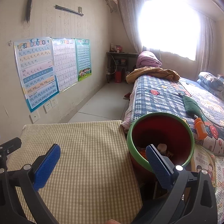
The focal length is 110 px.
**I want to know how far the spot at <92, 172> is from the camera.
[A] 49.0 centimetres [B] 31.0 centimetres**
B

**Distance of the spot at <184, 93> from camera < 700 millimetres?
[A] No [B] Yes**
A

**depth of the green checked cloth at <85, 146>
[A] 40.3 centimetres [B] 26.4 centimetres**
A

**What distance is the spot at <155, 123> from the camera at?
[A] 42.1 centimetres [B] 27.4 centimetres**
A

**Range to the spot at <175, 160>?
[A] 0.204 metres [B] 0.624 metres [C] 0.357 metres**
C

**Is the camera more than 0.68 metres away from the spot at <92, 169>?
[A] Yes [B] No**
B

